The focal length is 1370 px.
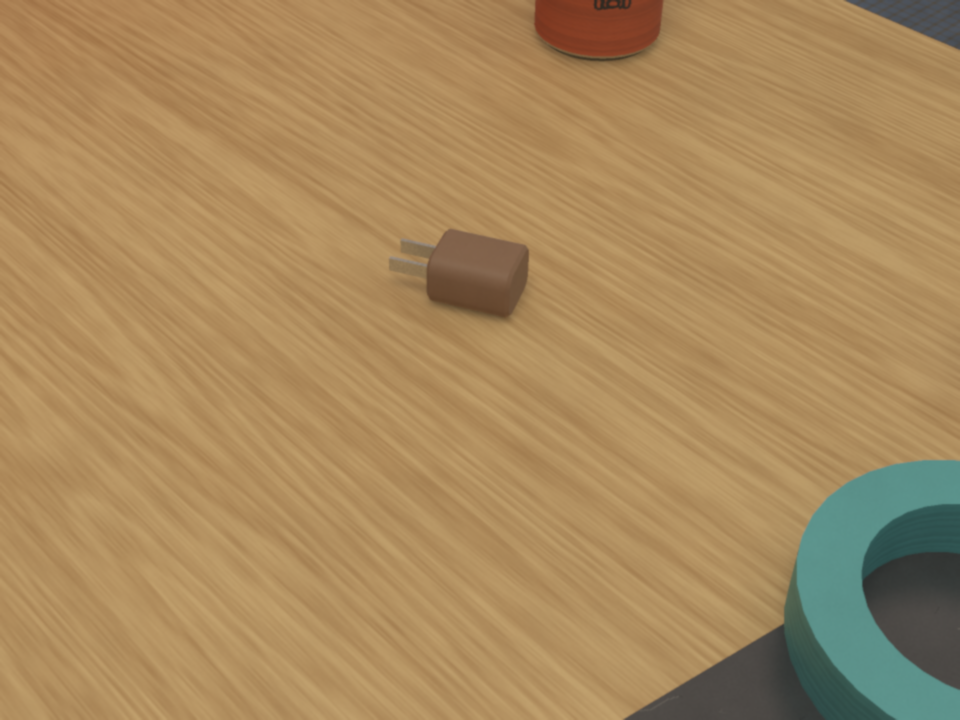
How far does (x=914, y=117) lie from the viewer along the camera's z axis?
66.3 centimetres

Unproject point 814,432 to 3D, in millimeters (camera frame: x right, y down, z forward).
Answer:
(123, 27, 501)

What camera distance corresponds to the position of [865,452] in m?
0.494

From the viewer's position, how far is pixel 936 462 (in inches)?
17.95

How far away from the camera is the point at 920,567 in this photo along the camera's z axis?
453 millimetres

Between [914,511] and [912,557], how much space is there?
0.93 inches

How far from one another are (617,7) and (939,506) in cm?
33.1

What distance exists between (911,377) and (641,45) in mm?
254

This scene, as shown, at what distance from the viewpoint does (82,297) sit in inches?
21.74

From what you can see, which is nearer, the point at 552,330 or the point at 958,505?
the point at 958,505

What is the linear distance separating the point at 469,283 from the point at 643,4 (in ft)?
0.732

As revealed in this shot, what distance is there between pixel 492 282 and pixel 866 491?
166mm

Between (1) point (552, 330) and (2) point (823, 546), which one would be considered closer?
(2) point (823, 546)

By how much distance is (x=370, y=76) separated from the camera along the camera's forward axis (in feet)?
2.246

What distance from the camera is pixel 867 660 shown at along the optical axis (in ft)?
1.300

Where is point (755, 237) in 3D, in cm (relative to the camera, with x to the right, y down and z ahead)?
(11.9, -5.3, 58.9)

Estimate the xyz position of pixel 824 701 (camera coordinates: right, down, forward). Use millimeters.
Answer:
(102, 102, 406)

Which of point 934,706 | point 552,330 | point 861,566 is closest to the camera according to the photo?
point 934,706

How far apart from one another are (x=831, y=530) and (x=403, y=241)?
217mm

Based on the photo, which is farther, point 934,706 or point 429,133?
point 429,133

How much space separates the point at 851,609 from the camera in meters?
0.410

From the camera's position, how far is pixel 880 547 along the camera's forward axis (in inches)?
17.46

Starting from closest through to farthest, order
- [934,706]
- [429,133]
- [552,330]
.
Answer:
[934,706]
[552,330]
[429,133]
